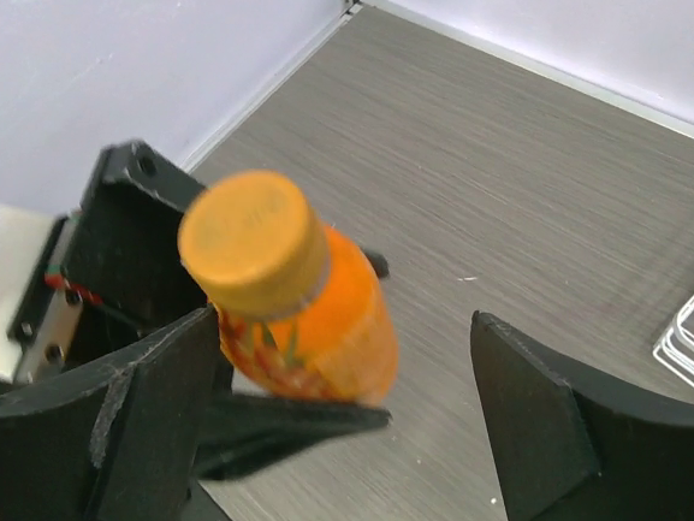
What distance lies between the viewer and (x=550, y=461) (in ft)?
0.29

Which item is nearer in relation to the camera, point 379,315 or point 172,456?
point 172,456

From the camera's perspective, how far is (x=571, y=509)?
8.1 centimetres

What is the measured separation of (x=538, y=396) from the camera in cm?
9.5

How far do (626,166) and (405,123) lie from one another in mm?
293

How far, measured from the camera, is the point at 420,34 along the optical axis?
749 mm

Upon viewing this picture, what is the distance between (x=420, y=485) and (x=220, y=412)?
1.243ft

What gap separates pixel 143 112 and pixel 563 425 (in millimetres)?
718

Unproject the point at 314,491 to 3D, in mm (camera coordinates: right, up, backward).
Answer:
(-34, -243, -492)

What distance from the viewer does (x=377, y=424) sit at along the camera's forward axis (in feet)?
0.60

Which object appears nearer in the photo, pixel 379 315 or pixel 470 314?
pixel 379 315

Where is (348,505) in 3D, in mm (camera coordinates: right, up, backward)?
(1, -253, -480)

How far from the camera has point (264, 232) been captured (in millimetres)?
126

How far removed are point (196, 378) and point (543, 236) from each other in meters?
0.52

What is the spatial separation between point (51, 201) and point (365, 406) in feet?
2.06

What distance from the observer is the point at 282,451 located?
0.644 ft

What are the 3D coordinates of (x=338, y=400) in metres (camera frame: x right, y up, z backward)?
(-0.003, -0.052, -0.175)

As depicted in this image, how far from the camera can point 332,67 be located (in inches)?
29.58

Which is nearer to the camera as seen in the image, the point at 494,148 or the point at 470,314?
the point at 470,314

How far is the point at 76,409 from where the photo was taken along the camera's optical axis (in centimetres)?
7.3

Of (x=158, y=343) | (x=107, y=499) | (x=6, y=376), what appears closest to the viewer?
(x=107, y=499)

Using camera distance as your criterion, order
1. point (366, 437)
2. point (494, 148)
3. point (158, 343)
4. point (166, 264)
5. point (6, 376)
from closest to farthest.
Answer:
point (158, 343) < point (6, 376) < point (166, 264) < point (366, 437) < point (494, 148)

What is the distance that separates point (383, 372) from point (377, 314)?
32 millimetres
